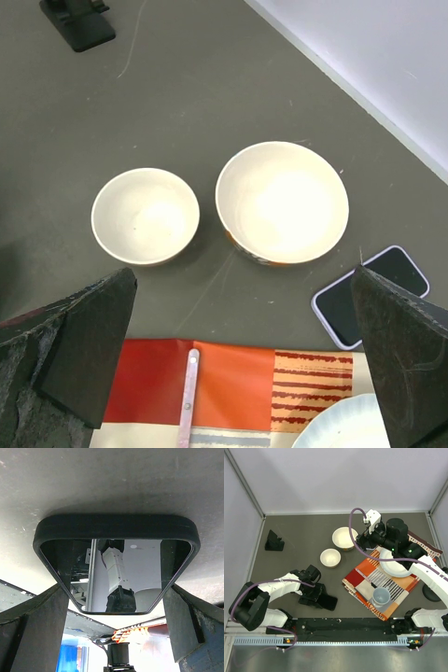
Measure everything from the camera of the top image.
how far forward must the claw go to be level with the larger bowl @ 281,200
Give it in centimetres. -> 25.6 centimetres
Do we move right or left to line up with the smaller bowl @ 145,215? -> Left
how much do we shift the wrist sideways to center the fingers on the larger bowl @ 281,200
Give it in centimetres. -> Right: 4.2 centimetres
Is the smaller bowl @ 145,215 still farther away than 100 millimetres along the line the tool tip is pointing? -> Yes
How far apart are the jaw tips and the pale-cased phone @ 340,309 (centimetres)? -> 32.4 centimetres
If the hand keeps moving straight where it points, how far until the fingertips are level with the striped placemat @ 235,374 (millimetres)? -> 53 millimetres
